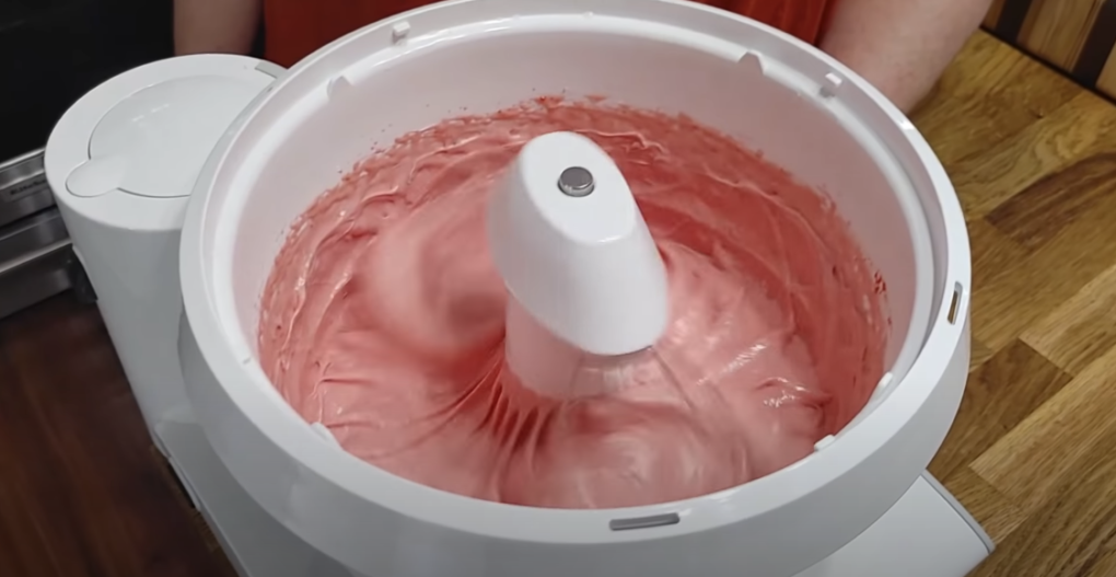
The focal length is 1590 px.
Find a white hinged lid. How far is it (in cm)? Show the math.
Location: (154, 124)
Opposite edges: (56, 175), (277, 66)
Span in pixels = √((277 − 56)² + (175 − 66)²) = 246 px
Actual span ≈ 9.2 cm
Depth = focal length × actual span / span in pixels = 1590 × 9.2 / 246 = 59.5 cm
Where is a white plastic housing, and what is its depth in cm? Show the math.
Location: (146, 198)
Opposite edges: (149, 426), (162, 61)
Span in pixels = √((162 − 149)² + (426 − 61)²) = 365 px
Actual span ≈ 13.5 cm
Depth = focal length × actual span / span in pixels = 1590 × 13.5 / 365 = 58.8 cm
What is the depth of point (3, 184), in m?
0.811
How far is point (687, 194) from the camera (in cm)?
66.6
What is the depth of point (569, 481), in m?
0.578
